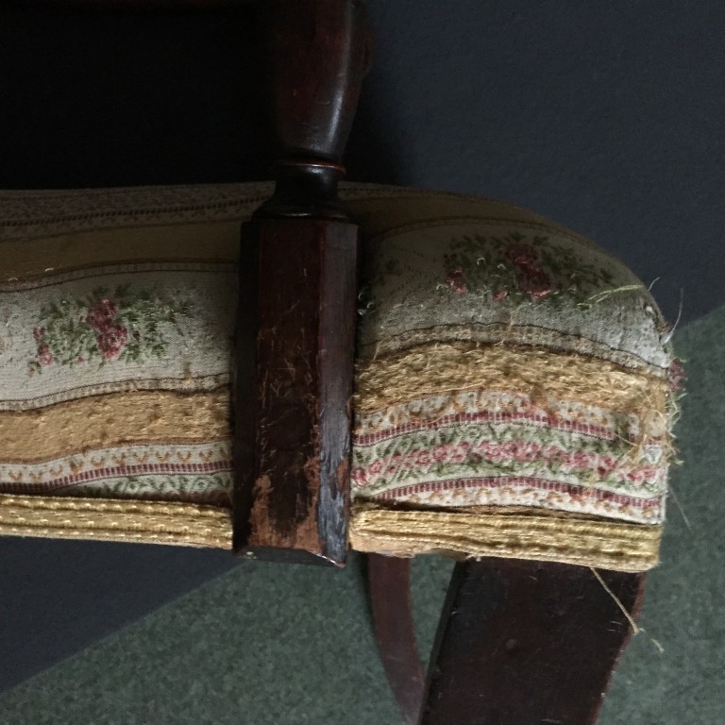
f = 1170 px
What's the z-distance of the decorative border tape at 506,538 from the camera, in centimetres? About 40.8 centimeters.
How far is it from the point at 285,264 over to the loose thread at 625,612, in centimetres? About 17.2 centimeters.
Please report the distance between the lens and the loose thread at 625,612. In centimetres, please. About 41.3 centimeters.
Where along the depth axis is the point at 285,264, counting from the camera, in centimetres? About 37.8 centimeters.
